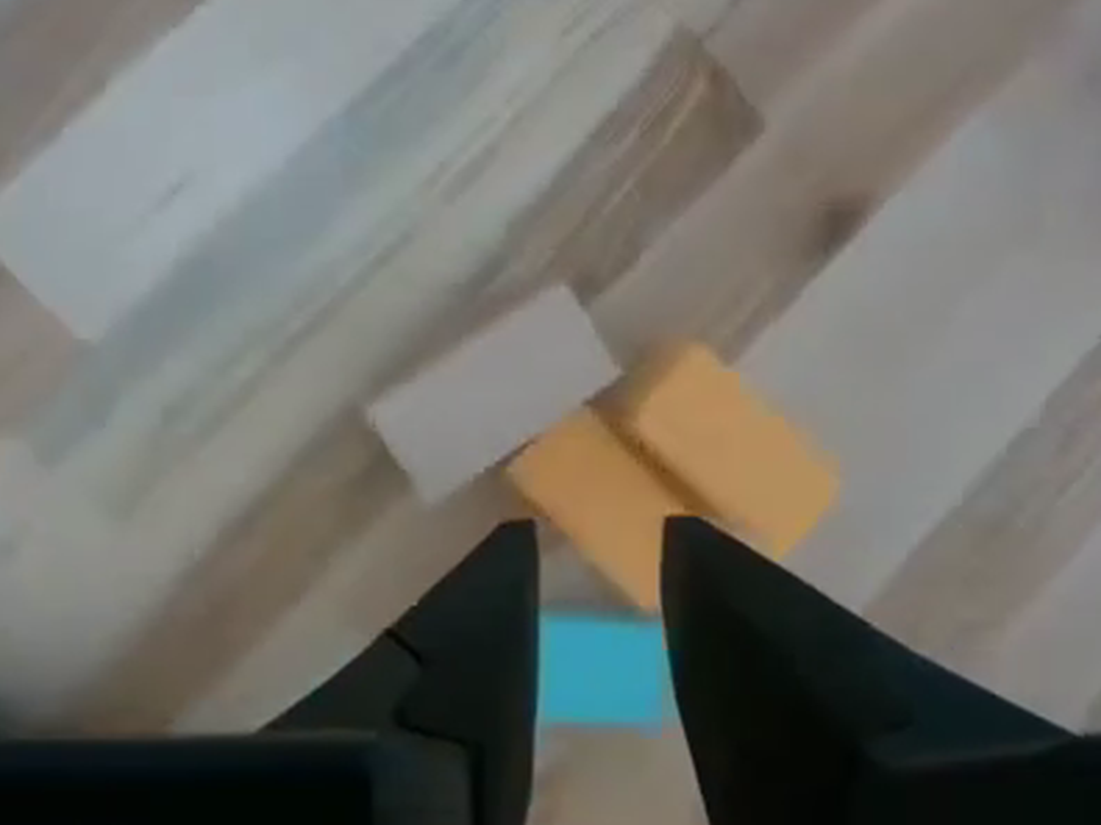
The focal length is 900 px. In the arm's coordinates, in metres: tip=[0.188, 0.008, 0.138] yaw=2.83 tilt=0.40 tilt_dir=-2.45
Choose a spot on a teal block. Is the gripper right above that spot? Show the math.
Teal block: pixel (596, 668)
Spot straight below the gripper: (448, 470)
Offset right in the picture ~ 0.045 m
Offset up in the picture ~ -0.059 m
Picture right, in the arm's axes = (cos(yaw), sin(yaw)) = (cos(2.83), sin(2.83)) = (-0.952, 0.307)
Picture up, in the arm's axes = (-sin(yaw), cos(yaw)) = (-0.307, -0.952)
Move = offset right * picture right + offset up * picture up = 0.045 * (-0.952, 0.307) + (-0.059) * (-0.307, -0.952) = (-0.025, 0.070) m
Target = tip + move = (0.188, 0.008) + (-0.025, 0.070) = (0.163, 0.078) m
Distance to move = sqrt((-0.025)**2 + 0.070**2) = 0.074 m
Lined up (within 0.02 m)? 0.074 >= 0.02, so no
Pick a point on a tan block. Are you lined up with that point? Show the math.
Tan block: pixel (487, 387)
Spot straight below the gripper: (448, 470)
Offset right in the picture ~ 0.011 m
Offset up in the picture ~ 0.022 m
Picture right, in the arm's axes = (cos(yaw), sin(yaw)) = (cos(2.83), sin(2.83)) = (-0.952, 0.307)
Picture up, in the arm's axes = (-sin(yaw), cos(yaw)) = (-0.307, -0.952)
Move = offset right * picture right + offset up * picture up = 0.011 * (-0.952, 0.307) + 0.022 * (-0.307, -0.952) = (-0.017, -0.018) m
Target = tip + move = (0.188, 0.008) + (-0.017, -0.018) = (0.171, -0.010) m
Distance to move = sqrt((-0.017)**2 + (-0.018)**2) = 0.025 m
Lined up (within 0.02 m)? 0.025 >= 0.02, so no
